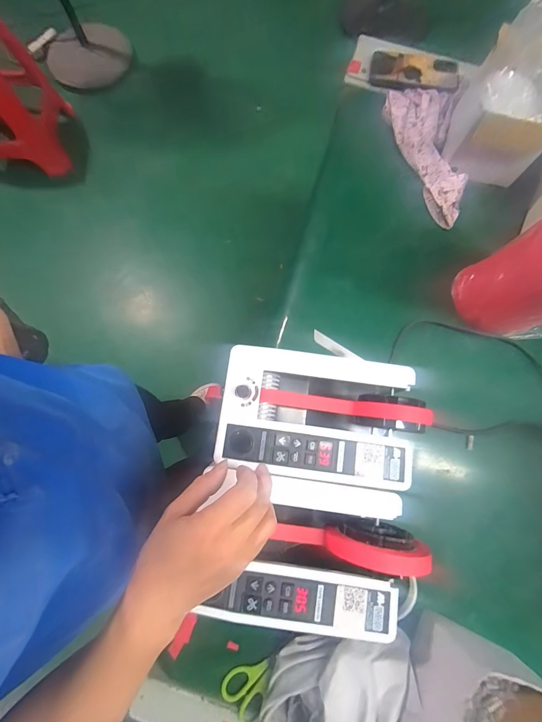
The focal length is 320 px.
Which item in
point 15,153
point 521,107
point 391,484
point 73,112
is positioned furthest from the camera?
point 73,112

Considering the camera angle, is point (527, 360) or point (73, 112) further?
point (73, 112)

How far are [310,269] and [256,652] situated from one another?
1.803ft

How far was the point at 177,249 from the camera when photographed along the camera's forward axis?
53.90 inches

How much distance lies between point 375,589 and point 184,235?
1.38 m

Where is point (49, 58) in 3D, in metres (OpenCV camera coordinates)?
(-1.069, -1.463, 1.525)

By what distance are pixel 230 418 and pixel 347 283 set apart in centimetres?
32.1

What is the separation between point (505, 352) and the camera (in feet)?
1.60

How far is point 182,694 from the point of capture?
39.5cm

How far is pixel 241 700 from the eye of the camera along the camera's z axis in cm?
39.4

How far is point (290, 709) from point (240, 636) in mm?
93

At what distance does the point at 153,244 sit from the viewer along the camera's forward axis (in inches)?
54.24

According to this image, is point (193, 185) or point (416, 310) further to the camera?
point (193, 185)

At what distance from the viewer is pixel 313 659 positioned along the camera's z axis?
0.39 meters

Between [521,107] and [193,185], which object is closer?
[521,107]

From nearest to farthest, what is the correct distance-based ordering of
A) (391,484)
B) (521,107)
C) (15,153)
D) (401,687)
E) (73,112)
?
(391,484)
(401,687)
(521,107)
(15,153)
(73,112)

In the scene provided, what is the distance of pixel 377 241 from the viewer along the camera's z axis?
54.0 centimetres

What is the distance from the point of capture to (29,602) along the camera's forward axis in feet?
0.59

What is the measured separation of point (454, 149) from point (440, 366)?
37.6 centimetres

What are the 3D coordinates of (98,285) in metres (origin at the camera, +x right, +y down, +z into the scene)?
(-0.761, -0.334, 1.394)

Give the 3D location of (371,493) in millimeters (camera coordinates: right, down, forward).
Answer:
(107, 141, 336)

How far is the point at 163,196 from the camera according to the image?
1.36 m

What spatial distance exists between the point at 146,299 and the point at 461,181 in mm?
1244
